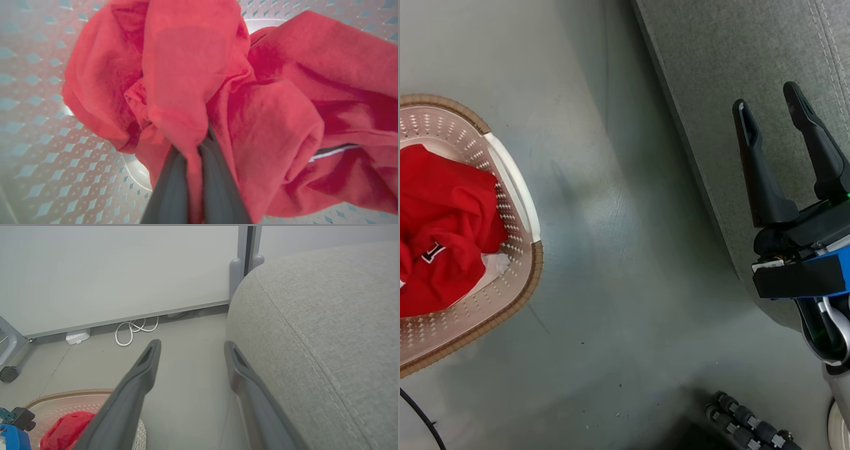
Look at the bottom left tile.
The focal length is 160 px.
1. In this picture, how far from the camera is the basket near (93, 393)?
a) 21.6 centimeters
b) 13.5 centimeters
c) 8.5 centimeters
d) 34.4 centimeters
d
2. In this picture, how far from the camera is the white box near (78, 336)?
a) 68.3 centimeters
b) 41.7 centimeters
a
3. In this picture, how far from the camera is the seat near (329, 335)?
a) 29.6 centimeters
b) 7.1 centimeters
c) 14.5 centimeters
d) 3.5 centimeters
c
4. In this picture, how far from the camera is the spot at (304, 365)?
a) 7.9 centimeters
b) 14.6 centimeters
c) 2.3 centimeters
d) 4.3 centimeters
b
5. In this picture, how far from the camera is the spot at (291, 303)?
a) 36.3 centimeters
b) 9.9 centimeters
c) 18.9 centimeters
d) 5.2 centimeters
c
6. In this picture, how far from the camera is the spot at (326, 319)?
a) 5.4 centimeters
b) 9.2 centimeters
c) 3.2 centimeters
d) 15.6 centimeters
d
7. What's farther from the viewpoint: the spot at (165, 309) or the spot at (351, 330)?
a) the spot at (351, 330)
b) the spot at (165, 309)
b
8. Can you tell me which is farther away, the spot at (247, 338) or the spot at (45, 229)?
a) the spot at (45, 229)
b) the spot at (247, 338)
a
